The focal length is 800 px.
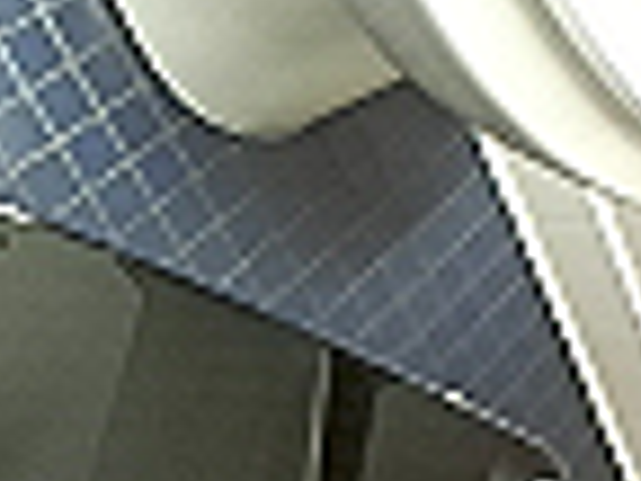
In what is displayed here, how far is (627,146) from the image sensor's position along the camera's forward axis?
18.81 inches

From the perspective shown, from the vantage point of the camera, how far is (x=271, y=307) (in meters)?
0.847

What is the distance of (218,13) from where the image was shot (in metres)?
0.671

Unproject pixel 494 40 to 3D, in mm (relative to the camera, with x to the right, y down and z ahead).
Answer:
(83, -100, 430)

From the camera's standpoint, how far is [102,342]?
1.385ft

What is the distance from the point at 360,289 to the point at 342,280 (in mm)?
28

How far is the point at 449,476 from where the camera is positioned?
0.589m

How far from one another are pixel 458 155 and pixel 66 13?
52.6cm

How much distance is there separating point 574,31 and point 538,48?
0.024 m

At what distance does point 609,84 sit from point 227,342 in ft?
0.875

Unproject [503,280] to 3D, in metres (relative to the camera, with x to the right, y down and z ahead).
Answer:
(0.223, 0.052, 1.088)

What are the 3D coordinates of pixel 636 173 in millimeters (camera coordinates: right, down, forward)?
(171, -36, 495)

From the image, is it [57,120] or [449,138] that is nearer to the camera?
[57,120]

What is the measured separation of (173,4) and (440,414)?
406 millimetres

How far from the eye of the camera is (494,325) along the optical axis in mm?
1076

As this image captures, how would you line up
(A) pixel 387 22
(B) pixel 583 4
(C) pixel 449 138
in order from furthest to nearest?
(C) pixel 449 138 → (A) pixel 387 22 → (B) pixel 583 4

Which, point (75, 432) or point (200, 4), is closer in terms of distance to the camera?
point (75, 432)

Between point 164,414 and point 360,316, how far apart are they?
46.2 centimetres

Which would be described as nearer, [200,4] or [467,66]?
[467,66]

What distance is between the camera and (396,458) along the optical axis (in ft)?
1.830

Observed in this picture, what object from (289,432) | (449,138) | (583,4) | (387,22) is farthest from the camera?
(449,138)

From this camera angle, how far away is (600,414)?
122.2 cm

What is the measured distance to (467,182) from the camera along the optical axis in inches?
41.22
